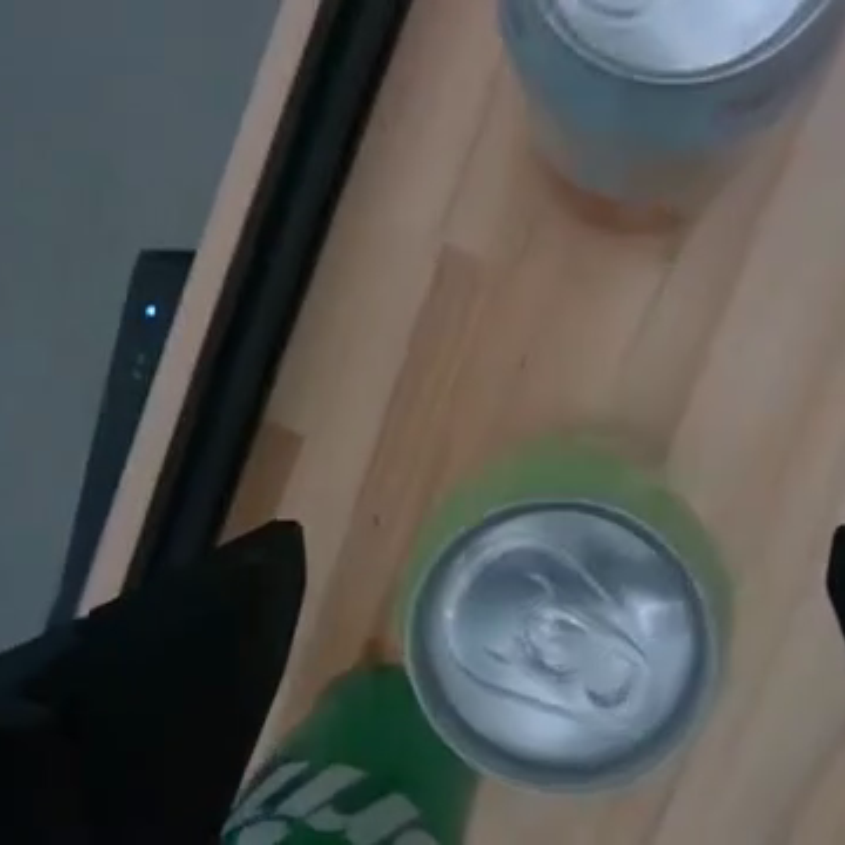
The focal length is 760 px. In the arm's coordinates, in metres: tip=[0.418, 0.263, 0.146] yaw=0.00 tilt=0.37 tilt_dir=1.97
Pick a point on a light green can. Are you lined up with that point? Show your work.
Light green can: at (562, 634)
Where the gripper would land: (584, 543)
Error right in the picture ≈ -0.004 m
Error up in the picture ≈ -0.015 m
Picture right, in the arm's axes = (cos(yaw), sin(yaw)) = (cos(0.00), sin(0.00)) = (1.000, 0.000)
Picture up, in the arm's axes = (-sin(yaw), cos(yaw)) = (0.000, 1.000)
Move = error right × picture right + error up × picture up = -0.004 × (1.000, 0.000) + (-0.015) × (0.000, 1.000) = (-0.004, -0.015) m
Target = tip + move = (0.418, 0.263) + (-0.004, -0.015) = (0.414, 0.248) m
Distance to move = √((-0.004)² + (-0.015)²) = 0.016 m
Lined up (within 0.02 m)? 0.016 < 0.02, so yes
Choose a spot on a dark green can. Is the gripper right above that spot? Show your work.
Dark green can: at (341, 787)
Where the gripper would land: (584, 543)
Error right in the picture ≈ -0.059 m
Error up in the picture ≈ -0.064 m
Picture right, in the arm's axes = (cos(yaw), sin(yaw)) = (cos(0.00), sin(0.00)) = (1.000, 0.000)
Picture up, in the arm's axes = (-sin(yaw), cos(yaw)) = (0.000, 1.000)
Move = error right × picture right + error up × picture up = -0.059 × (1.000, 0.000) + (-0.064) × (0.000, 1.000) = (-0.059, -0.064) m
Target = tip + move = (0.418, 0.263) + (-0.059, -0.064) = (0.359, 0.199) m
Distance to move = √((-0.059)² + (-0.064)²) = 0.087 m
Lined up (within 0.02 m)? 0.087 ≥ 0.02, so no
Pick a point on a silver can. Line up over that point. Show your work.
Silver can: at (667, 73)
Where the gripper would land: (584, 543)
Error right in the picture ≈ 0.014 m
Error up in the picture ≈ 0.081 m
Picture right, in the arm's axes = (cos(yaw), sin(yaw)) = (cos(0.00), sin(0.00)) = (1.000, 0.000)
Picture up, in the arm's axes = (-sin(yaw), cos(yaw)) = (0.000, 1.000)
Move = error right × picture right + error up × picture up = 0.014 × (1.000, 0.000) + 0.081 × (0.000, 1.000) = (0.014, 0.081) m
Target = tip + move = (0.418, 0.263) + (0.014, 0.081) = (0.432, 0.344) m
Distance to move = √(0.014² + 0.081²) = 0.082 m
Already lined up (within 0.02 m)? 0.082 ≥ 0.02, so no
